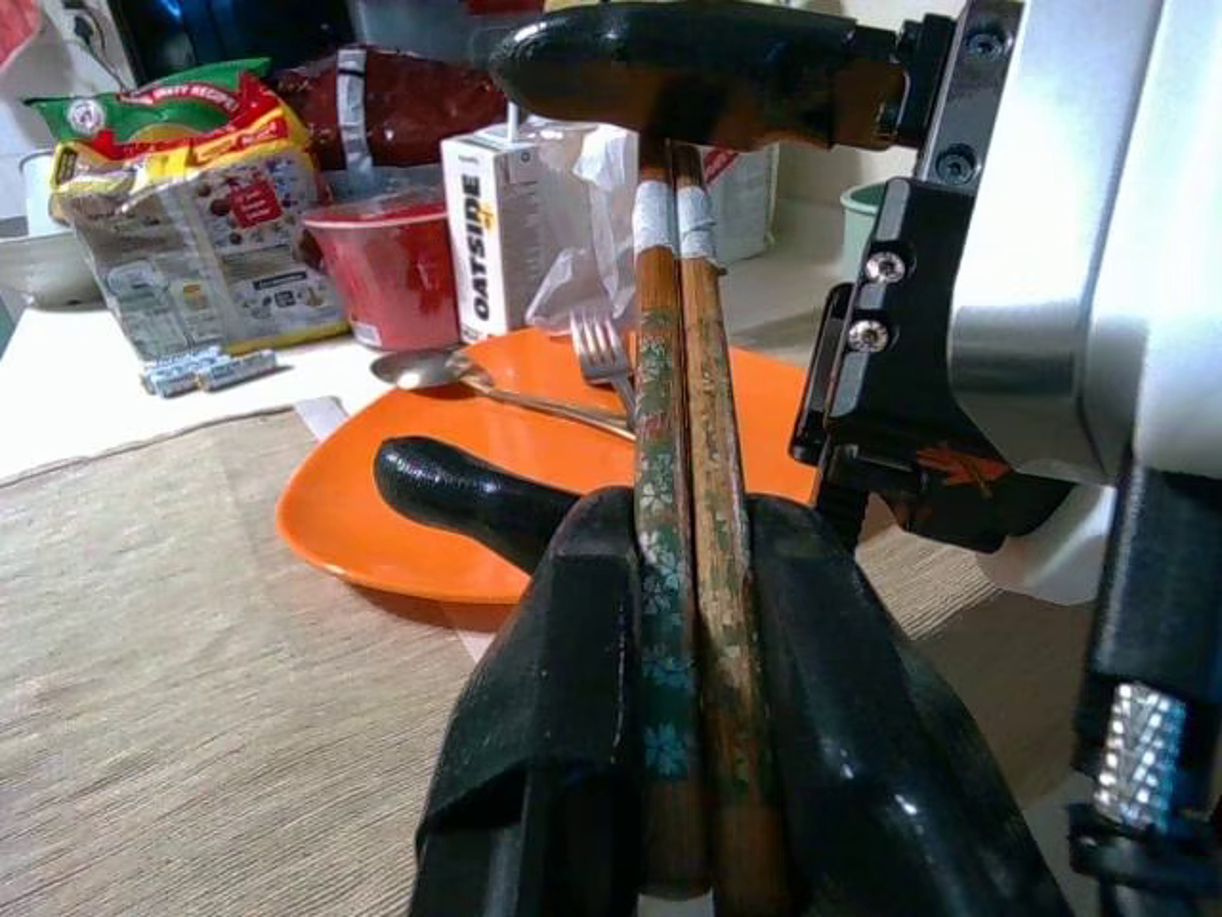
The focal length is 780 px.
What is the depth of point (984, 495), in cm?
11.3
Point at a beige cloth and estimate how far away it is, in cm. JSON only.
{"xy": [174, 633], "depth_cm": 26.0}
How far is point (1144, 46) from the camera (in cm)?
6.3
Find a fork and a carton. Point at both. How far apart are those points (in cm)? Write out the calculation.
Fork: at (606, 352), depth ≈ 41.6 cm
Carton: at (501, 218), depth ≈ 41.7 cm
Difference across the image ≈ 9.2 cm
Depth difference = 41.7 − 41.6 = 0.1 cm
Distance = √(difference across the image² + depth difference²) = √(9.2² + 0.1²) = 9.2 cm
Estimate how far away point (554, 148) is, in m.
0.421
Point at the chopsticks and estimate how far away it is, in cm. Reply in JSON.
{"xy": [678, 497], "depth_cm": 8.3}
